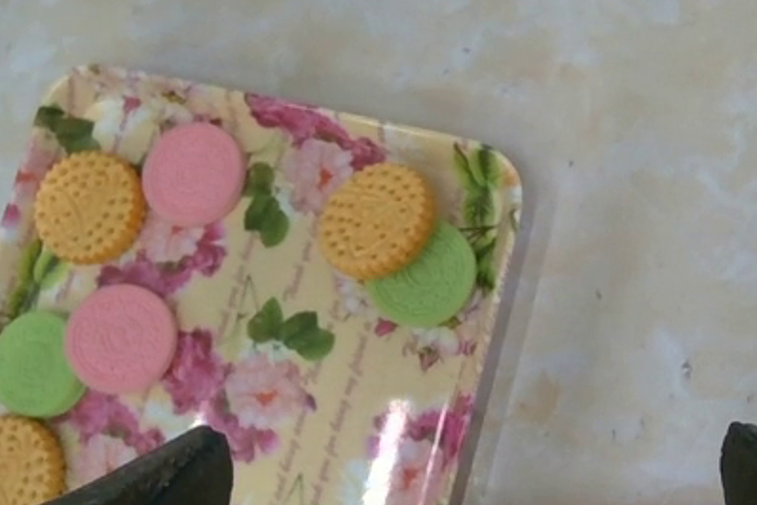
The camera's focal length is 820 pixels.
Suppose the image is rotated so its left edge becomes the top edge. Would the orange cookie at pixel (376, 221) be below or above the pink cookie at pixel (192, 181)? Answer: below
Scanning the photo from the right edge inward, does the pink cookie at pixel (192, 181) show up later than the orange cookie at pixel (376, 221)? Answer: yes
